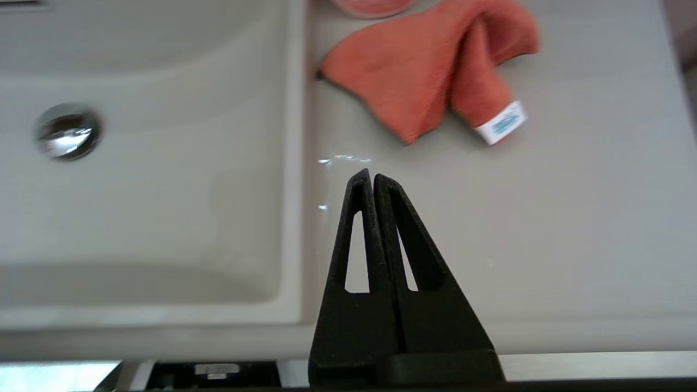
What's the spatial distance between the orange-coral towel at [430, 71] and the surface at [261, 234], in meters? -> 0.221 meters
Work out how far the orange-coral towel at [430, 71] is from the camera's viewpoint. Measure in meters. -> 0.271 meters
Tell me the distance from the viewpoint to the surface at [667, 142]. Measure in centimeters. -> 33.2 centimeters
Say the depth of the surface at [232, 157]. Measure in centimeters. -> 38.6 centimeters
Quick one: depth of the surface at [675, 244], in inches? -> 12.2 inches
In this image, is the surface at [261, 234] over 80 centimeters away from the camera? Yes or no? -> no
